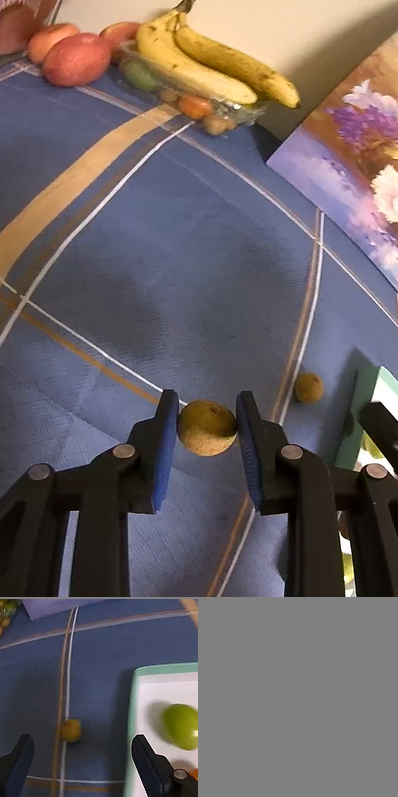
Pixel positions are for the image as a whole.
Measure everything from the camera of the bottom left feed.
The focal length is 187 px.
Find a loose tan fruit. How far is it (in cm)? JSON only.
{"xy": [70, 730], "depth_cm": 18.9}
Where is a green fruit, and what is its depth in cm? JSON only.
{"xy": [186, 726], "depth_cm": 13.7}
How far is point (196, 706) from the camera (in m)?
0.170
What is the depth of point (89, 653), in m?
0.254
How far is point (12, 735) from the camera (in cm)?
22.9
